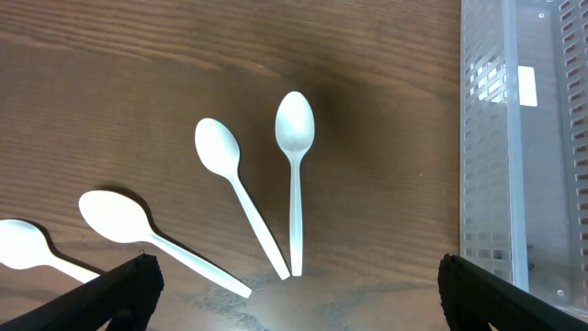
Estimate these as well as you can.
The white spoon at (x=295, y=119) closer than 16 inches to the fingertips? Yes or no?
yes

